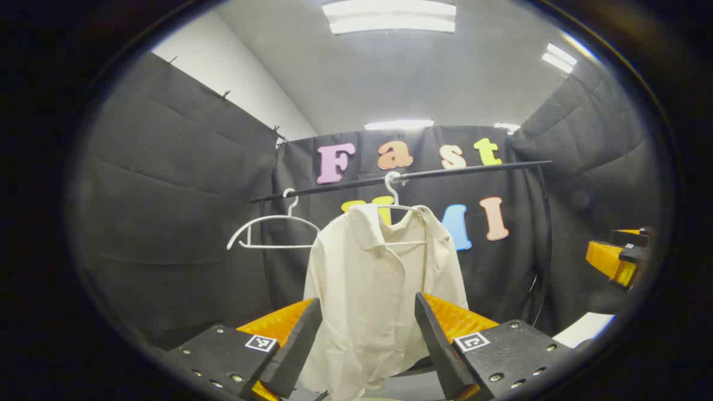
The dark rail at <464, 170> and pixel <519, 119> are 3.0 metres apart.
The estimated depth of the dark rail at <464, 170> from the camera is 0.4 metres.
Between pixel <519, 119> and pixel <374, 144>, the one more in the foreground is pixel <374, 144>.
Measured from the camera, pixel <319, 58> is 1.8 metres away.
